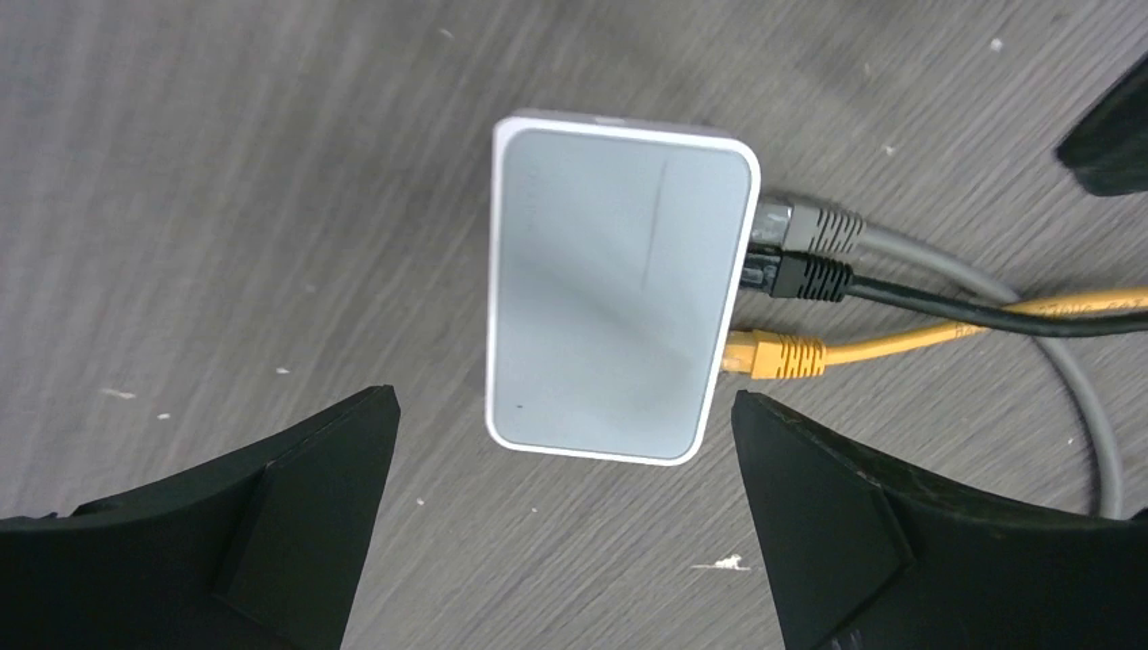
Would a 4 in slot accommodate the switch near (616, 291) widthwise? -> yes
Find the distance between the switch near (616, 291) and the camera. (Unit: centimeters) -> 16.5 cm
